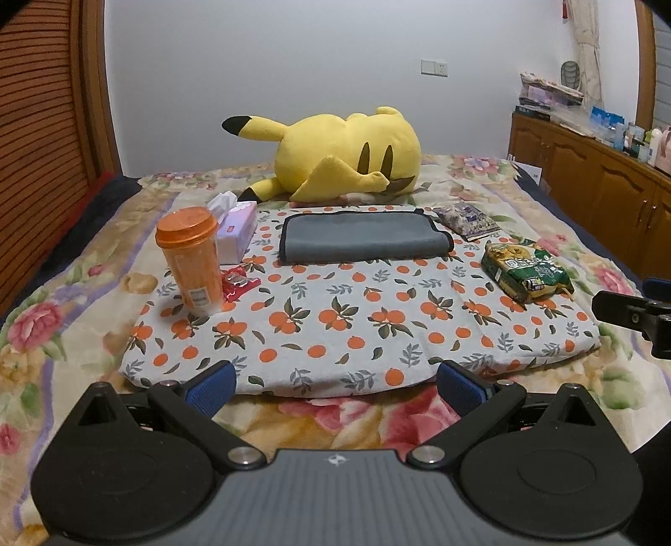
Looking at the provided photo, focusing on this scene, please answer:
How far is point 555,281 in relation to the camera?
0.424 metres

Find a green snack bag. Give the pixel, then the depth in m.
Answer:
(526, 271), 0.435 m

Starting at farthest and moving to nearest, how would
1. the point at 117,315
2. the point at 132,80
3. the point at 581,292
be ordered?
1. the point at 132,80
2. the point at 581,292
3. the point at 117,315

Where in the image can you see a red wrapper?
(238,283)

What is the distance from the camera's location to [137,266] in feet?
1.737

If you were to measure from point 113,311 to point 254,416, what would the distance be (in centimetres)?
33.4

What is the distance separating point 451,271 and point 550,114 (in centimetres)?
162.4

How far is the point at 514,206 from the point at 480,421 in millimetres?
925

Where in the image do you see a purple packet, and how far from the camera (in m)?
[466,221], 0.604 m

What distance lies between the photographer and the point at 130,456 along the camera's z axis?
50 millimetres

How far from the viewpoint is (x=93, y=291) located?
17.36 inches

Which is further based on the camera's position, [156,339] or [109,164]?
[109,164]

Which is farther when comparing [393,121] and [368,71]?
[368,71]

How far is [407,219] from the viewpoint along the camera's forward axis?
2.076 ft

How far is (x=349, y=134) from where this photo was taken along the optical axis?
730 millimetres

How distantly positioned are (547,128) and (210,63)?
1954 millimetres

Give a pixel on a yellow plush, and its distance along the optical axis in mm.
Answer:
(335,157), 648 mm

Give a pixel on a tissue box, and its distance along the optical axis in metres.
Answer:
(236,229), 0.498 metres

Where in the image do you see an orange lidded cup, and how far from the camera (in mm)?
(193, 256), 343 mm

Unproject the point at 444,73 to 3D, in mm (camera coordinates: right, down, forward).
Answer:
(635, -1305, 1461)

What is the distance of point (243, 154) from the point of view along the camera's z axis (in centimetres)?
168.8

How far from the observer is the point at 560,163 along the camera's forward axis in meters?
1.286

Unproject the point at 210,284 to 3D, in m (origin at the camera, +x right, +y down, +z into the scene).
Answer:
(-0.168, -0.008, 0.386)
